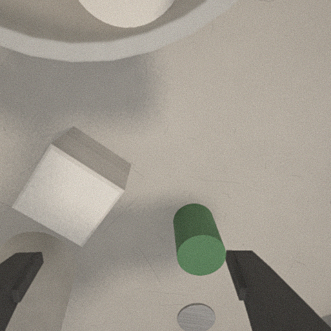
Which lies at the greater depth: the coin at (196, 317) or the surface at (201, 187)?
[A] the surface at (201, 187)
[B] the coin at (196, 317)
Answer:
B
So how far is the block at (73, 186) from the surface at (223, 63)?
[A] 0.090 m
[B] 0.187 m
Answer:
A
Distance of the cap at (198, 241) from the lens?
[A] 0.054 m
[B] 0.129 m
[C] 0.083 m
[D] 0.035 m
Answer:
B
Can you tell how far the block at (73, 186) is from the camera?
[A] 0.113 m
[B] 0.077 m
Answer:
A
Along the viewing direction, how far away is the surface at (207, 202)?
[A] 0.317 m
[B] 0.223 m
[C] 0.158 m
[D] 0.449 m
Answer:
C
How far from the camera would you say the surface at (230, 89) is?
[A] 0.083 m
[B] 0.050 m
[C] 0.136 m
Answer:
C
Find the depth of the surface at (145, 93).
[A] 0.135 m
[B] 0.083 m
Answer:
A
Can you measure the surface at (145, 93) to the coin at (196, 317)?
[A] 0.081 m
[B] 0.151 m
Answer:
B
